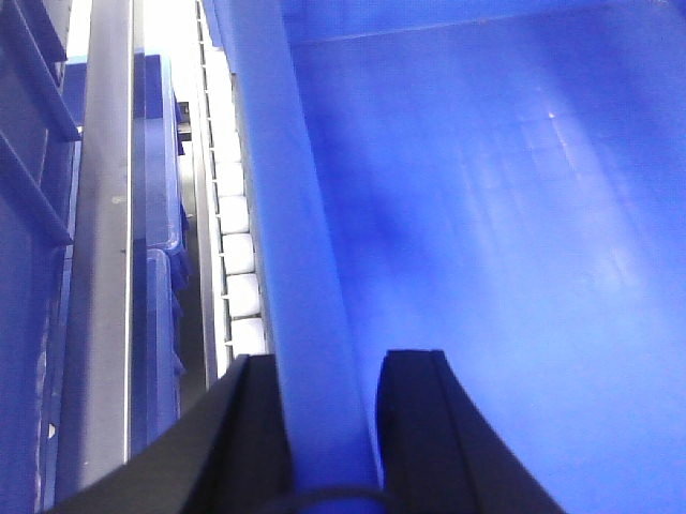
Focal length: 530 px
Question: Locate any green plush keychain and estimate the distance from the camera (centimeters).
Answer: Green plush keychain not visible.

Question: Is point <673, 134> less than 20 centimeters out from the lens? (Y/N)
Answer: N.

